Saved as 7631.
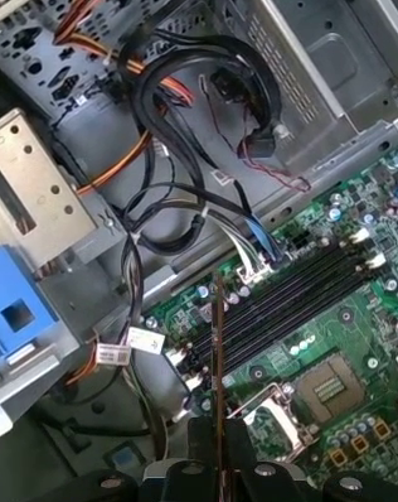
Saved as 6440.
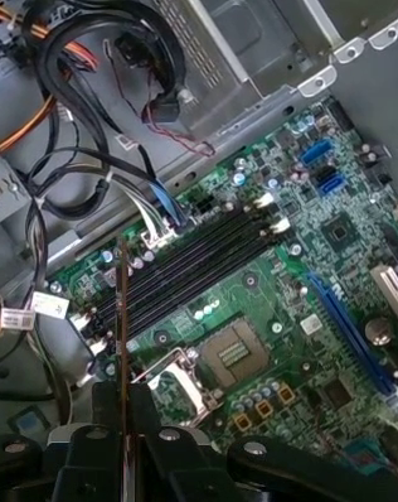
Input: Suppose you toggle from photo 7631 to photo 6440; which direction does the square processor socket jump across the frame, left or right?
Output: Left
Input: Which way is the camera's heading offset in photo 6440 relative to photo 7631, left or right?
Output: Right
